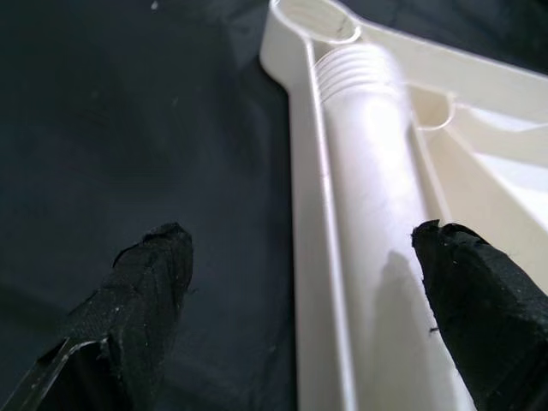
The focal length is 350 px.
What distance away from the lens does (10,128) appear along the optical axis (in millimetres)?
145

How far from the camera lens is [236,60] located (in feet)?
0.710

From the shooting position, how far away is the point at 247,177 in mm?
167

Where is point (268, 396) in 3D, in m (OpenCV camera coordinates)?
(-0.002, 0.065, 0.116)

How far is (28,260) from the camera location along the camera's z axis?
119 mm

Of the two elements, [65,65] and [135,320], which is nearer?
[135,320]

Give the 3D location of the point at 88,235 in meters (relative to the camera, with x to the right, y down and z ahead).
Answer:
(-0.070, 0.013, 0.130)

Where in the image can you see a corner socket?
[312,16]

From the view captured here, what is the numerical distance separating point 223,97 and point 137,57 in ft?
0.172

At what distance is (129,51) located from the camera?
0.193m

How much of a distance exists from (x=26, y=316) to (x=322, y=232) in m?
0.100

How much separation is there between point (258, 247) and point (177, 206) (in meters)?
0.038

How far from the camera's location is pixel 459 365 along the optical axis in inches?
3.14

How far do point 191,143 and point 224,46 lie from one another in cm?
8.7

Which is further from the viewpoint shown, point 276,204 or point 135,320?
point 276,204

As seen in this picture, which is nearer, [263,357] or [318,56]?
[263,357]

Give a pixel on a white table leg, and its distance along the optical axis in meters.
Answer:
[368, 172], 0.135 meters

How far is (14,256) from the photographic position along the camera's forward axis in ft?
0.390

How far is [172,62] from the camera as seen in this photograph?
0.199m
